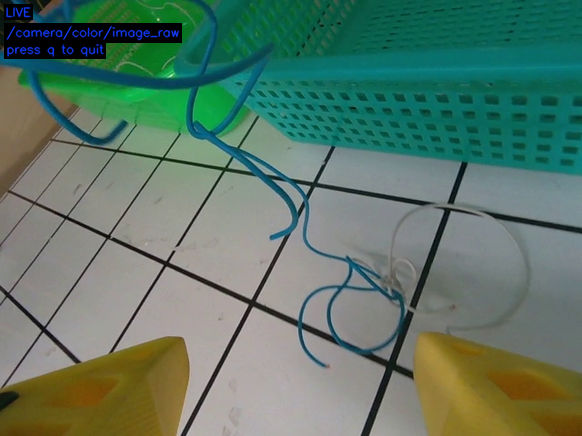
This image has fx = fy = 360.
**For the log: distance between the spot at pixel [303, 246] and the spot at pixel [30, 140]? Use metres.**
0.597 m

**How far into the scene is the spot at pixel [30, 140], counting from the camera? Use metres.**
0.607 m

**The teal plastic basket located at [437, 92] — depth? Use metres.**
0.164 m

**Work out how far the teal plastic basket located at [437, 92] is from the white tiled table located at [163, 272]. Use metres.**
0.241 m

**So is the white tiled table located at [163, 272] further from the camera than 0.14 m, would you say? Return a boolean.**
True

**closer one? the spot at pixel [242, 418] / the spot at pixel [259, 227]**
The spot at pixel [242, 418]

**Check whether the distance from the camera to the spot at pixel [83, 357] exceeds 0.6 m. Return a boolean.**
False

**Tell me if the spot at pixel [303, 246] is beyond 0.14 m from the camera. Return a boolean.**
True

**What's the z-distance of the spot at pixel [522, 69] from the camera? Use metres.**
0.119 m

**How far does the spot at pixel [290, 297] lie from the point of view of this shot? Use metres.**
0.235 m

